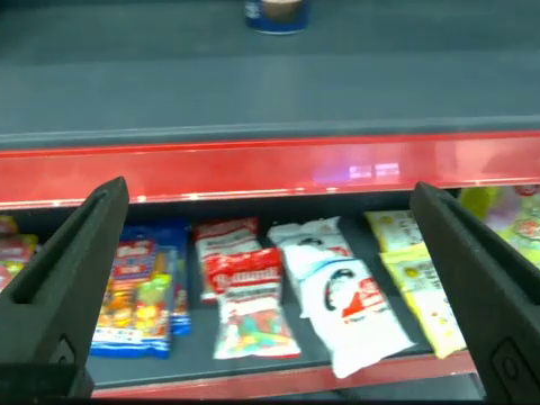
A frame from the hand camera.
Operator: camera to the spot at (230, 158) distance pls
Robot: 24.7cm
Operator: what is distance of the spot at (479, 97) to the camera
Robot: 29.6cm
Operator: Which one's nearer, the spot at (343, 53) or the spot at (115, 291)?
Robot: the spot at (343, 53)
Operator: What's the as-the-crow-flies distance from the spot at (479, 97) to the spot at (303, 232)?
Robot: 43.5cm
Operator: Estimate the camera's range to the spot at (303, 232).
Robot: 69.7cm
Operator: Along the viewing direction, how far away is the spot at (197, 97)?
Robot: 28.5cm
